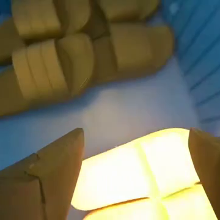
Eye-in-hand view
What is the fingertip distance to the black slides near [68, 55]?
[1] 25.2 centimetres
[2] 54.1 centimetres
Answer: [1] 25.2 centimetres
